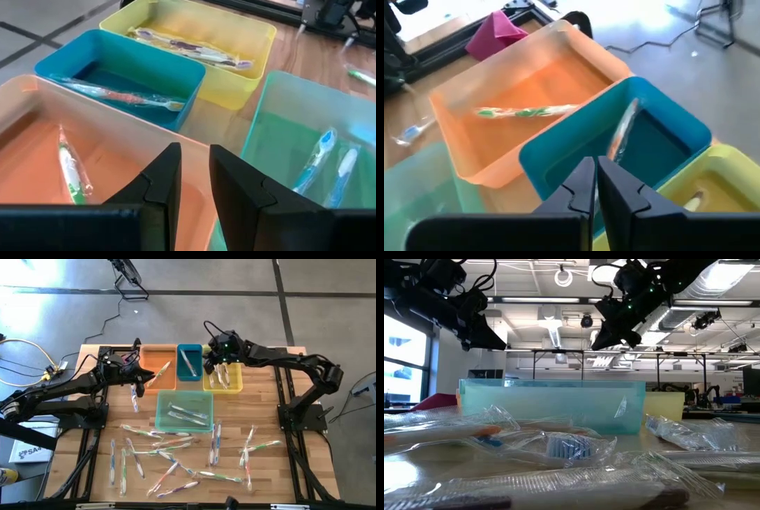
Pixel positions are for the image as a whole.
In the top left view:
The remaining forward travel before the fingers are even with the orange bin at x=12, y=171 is 13.7 cm.
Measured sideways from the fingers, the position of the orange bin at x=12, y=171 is 19.0 cm left.
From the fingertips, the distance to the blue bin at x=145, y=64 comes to 28.6 cm.
